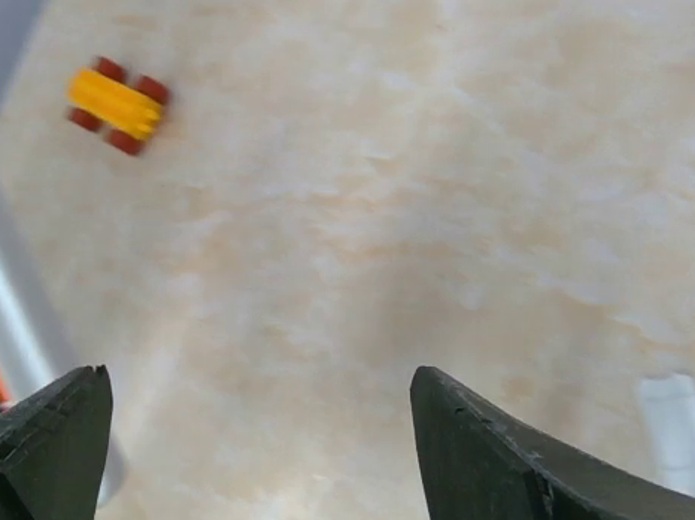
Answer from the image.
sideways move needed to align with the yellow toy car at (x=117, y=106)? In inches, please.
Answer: left by 4.7 in
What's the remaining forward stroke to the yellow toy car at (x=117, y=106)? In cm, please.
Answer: 36.4 cm
